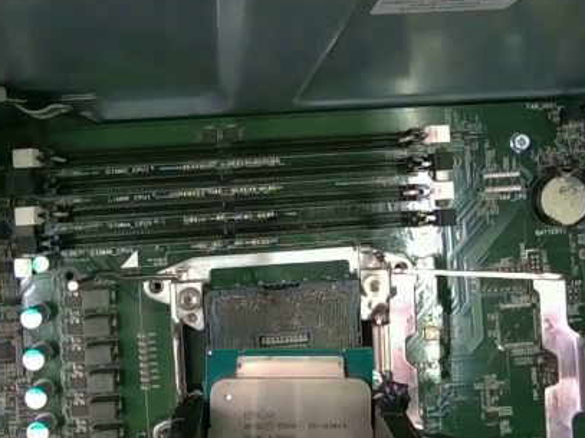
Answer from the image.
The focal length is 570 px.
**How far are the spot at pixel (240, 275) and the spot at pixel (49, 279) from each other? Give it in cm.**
About 7.2 cm apart.

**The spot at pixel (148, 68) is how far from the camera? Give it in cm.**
Estimated at 15.4 cm.

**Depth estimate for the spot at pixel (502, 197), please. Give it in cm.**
Maybe 23.3 cm.

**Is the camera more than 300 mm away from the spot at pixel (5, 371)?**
No

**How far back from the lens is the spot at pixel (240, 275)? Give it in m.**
Somewhere near 0.219 m.

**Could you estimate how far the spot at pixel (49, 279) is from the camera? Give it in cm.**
Close to 21.1 cm.

